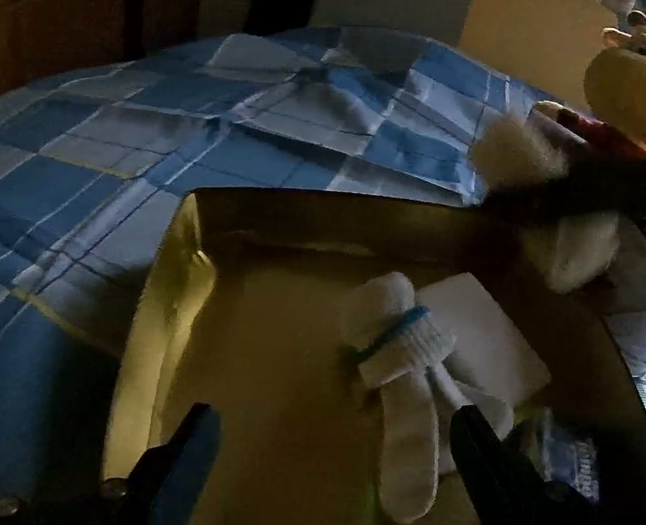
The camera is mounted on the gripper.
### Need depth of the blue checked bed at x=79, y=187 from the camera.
0.33 meters

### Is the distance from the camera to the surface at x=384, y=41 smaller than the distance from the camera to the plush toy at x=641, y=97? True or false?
False

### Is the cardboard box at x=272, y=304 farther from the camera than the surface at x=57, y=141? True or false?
False

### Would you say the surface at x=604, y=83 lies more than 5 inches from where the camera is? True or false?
True

